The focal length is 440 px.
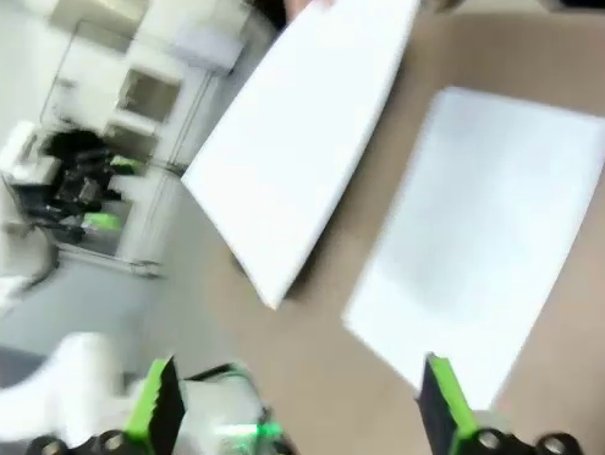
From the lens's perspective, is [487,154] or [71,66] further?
[71,66]

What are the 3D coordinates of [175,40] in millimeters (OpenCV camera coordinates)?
(-1182, -1746, 3763)

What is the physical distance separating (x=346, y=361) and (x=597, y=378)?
0.291 m

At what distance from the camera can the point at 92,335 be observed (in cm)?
77.0

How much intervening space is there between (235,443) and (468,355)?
23.74 inches

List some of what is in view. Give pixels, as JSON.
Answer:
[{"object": "held sheet", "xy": [308, 126]}]

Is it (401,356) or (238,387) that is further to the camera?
(238,387)

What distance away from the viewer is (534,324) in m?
0.321

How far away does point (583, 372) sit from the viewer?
0.272 metres

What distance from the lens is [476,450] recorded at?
0.083 metres

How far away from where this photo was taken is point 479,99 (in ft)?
1.408

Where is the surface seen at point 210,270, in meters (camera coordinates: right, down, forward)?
(-0.187, 0.088, 0.888)

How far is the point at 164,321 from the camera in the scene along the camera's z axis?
384.9 cm

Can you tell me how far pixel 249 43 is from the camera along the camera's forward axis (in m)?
3.783

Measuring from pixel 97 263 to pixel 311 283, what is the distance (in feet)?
13.694

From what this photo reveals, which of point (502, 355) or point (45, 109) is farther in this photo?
point (45, 109)

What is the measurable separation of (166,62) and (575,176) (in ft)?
13.541

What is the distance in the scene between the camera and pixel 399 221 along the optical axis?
0.487m
